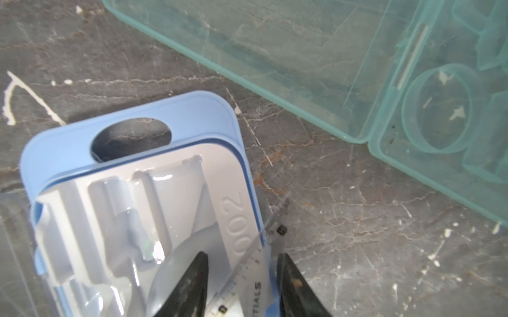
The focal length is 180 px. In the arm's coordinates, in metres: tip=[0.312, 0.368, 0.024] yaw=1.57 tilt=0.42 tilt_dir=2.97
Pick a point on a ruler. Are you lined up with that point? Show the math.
Ruler: at (253, 265)
Where the gripper would land: (245, 260)
Gap right in the image ≈ 0.002 m
Gap up in the image ≈ 0.004 m
Image right, in the arm's axes = (cos(yaw), sin(yaw)) = (cos(1.57), sin(1.57)) = (0.001, 1.000)
Image up, in the arm's axes = (-sin(yaw), cos(yaw)) = (-1.000, 0.001)
Move = gap right × image right + gap up × image up = 0.002 × (0.001, 1.000) + 0.004 × (-1.000, 0.001) = (-0.004, 0.002) m
Goal = tip + move = (0.312, 0.368) + (-0.004, 0.002) = (0.308, 0.370) m
Distance to move = √((-0.004)² + 0.002²) = 0.004 m
Lined up (within 0.02 m)? 0.004 < 0.02, so yes
